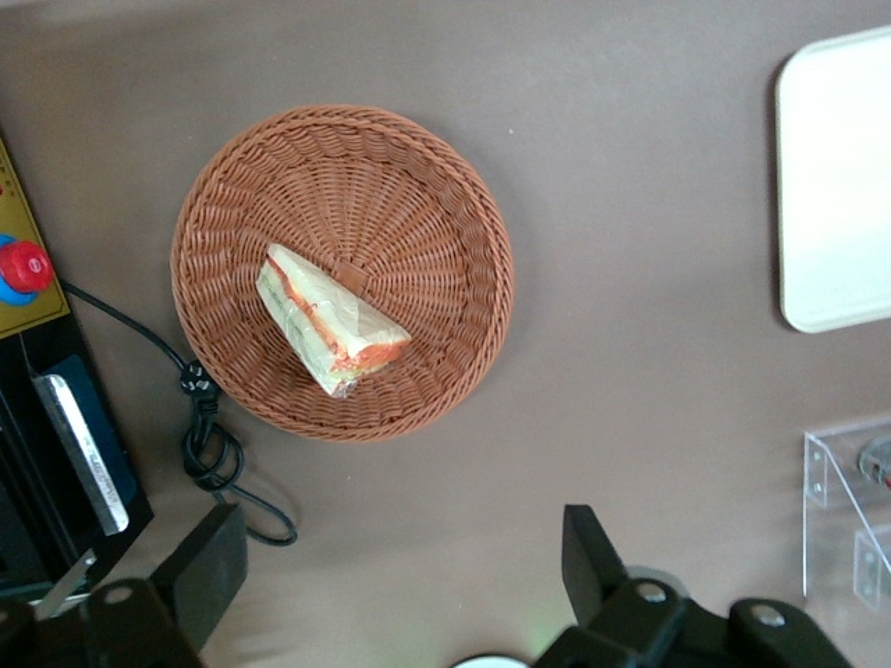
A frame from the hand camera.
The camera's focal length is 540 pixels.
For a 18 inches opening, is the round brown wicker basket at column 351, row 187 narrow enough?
yes

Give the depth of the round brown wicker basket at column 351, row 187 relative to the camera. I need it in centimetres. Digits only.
48.2

